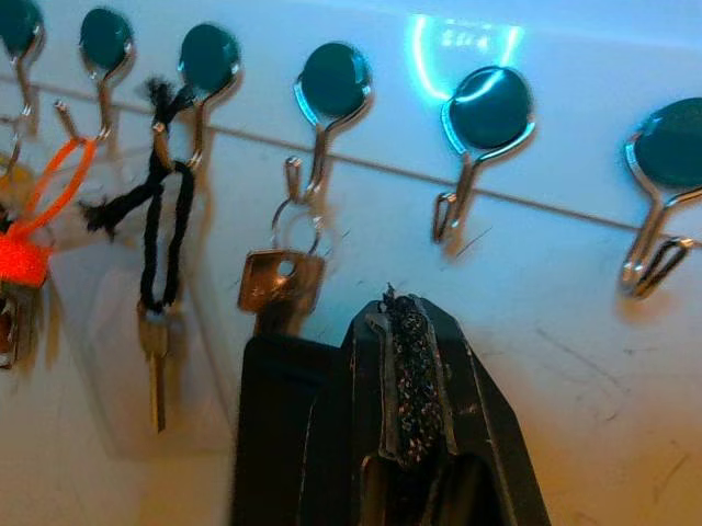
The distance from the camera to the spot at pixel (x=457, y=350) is 8.3 centimetres.
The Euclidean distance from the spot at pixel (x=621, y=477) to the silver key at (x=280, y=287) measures 9.7 centimetres.
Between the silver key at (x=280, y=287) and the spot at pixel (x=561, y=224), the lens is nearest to the spot at pixel (x=561, y=224).
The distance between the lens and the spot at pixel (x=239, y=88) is 12.6 centimetres.
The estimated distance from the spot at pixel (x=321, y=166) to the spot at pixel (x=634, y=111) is 7.4 centimetres.
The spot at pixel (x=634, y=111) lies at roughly 9.5 centimetres from the camera.
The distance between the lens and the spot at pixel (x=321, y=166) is 12.1 centimetres.
